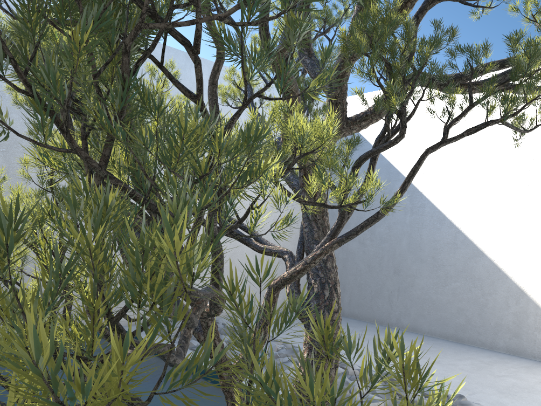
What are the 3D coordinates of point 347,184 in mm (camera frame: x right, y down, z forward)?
(152, -37, 941)

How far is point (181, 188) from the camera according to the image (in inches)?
13.7

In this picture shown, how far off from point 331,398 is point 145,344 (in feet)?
0.36

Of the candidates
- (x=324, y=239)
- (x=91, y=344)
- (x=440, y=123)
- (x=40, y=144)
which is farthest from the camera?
(x=440, y=123)

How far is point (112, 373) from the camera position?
189 mm

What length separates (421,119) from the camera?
209 inches

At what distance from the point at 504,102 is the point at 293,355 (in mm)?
2810

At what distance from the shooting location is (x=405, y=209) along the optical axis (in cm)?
535

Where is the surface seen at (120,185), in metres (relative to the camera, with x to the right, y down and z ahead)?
(-0.15, -0.02, 0.48)

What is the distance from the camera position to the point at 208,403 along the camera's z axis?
2776mm

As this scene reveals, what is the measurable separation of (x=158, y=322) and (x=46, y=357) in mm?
52

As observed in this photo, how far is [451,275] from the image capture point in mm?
4870

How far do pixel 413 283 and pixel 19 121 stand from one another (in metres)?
4.12

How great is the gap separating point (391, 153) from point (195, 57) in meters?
5.29

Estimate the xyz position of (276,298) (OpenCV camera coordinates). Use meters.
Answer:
(0.02, 0.34, 1.68)

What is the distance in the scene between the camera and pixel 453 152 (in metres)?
5.00

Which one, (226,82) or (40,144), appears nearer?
(40,144)

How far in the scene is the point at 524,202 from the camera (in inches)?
174

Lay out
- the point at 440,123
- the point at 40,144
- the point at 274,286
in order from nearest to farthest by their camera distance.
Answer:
the point at 40,144, the point at 274,286, the point at 440,123

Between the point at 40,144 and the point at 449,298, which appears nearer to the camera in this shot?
the point at 40,144

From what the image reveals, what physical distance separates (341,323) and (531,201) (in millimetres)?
2320

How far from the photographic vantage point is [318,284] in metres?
1.98
